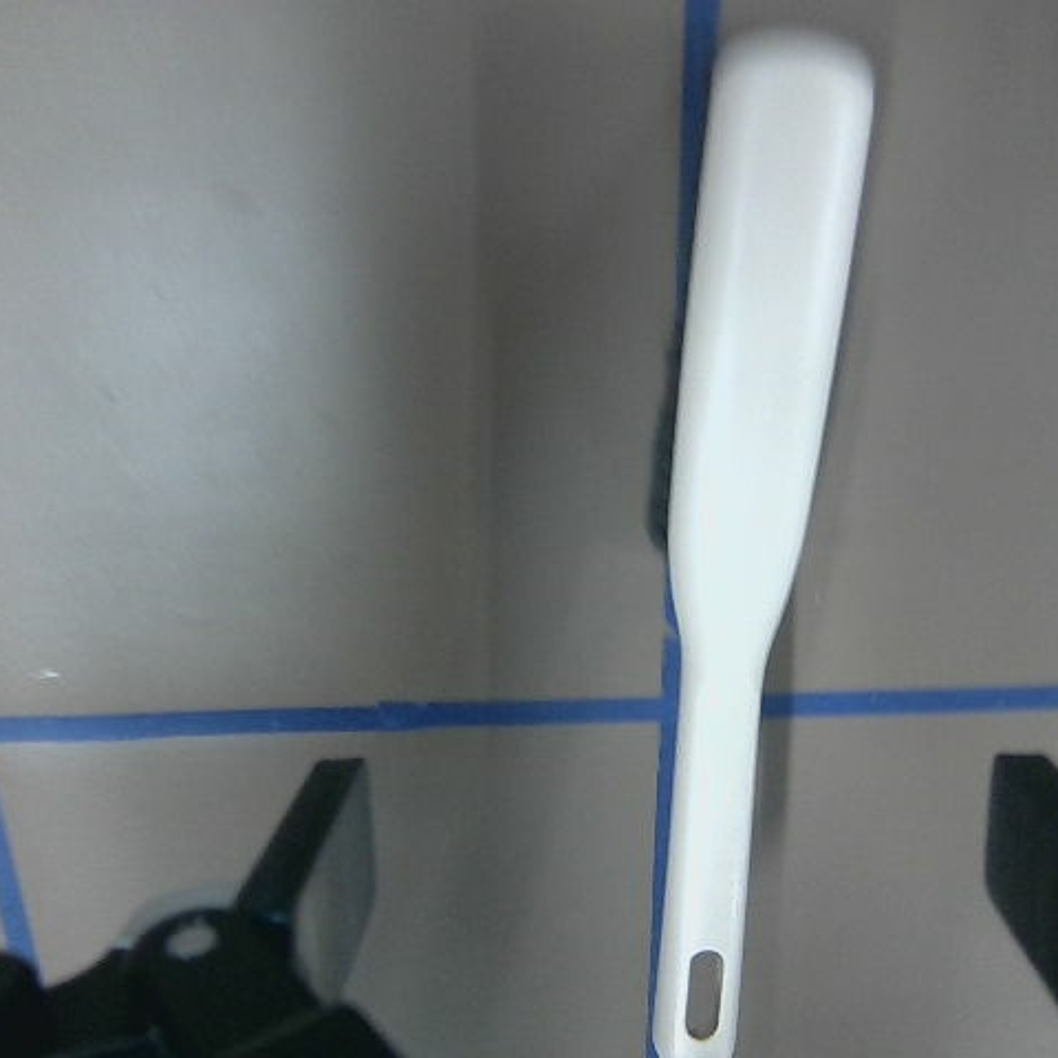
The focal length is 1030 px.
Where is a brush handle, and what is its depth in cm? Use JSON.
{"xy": [790, 109], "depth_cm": 24.5}
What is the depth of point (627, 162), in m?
0.298
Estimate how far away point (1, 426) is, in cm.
31.4
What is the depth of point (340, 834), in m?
0.127
